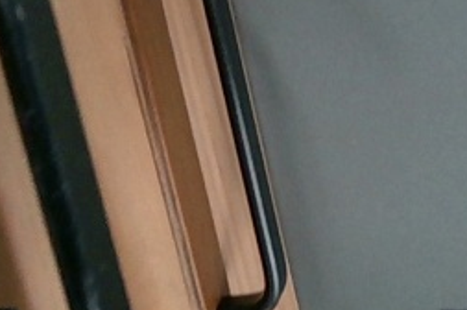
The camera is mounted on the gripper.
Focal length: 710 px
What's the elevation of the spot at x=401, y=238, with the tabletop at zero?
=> about 0.0cm
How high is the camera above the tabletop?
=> about 39.5cm
